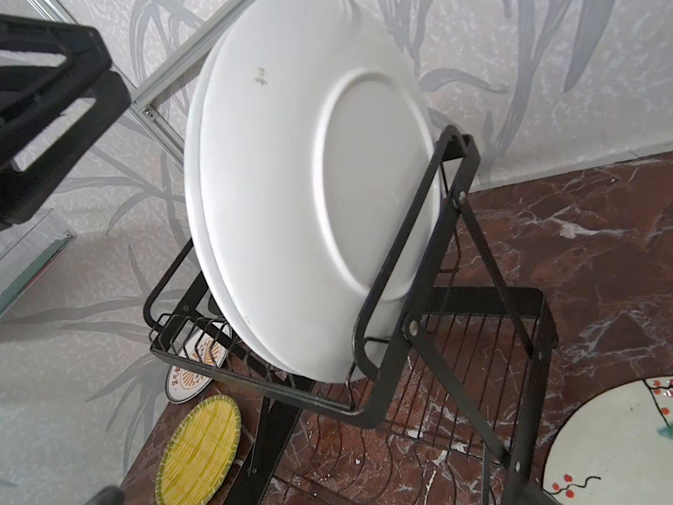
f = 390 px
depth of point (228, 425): 59 centimetres
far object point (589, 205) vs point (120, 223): point (120, 223)
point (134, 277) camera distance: 82 centimetres
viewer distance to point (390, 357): 20 centimetres
